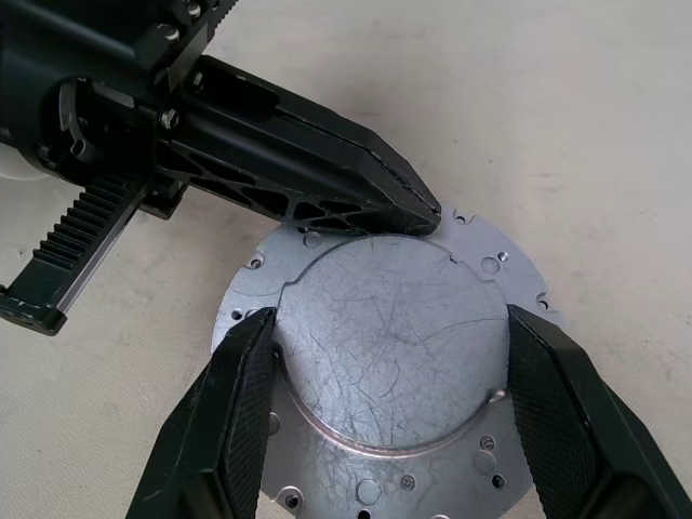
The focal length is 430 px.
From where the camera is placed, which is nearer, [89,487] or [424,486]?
[424,486]

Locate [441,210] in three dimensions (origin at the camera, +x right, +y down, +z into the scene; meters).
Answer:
(0.027, -0.013, 0.114)

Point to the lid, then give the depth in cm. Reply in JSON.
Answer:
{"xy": [395, 346], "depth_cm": 9.7}

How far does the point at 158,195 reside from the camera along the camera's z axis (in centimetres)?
11.0

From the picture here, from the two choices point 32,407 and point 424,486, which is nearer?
point 424,486

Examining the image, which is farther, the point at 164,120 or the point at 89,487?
the point at 89,487

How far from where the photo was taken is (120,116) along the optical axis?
0.296 ft

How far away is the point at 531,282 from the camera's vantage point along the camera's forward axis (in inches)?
4.29

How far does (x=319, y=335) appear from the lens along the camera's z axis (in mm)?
98

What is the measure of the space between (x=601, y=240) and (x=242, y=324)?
12.6 centimetres

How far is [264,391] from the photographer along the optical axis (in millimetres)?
89

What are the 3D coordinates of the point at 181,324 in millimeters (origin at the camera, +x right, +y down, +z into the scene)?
(-52, 22, 141)

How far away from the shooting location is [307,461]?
89 mm

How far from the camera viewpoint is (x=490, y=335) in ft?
0.32

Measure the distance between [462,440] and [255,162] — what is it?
75 mm

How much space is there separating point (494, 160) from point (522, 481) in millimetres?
116

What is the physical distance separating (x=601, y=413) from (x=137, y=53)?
0.10 meters

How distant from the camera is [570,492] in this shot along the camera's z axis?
0.224ft
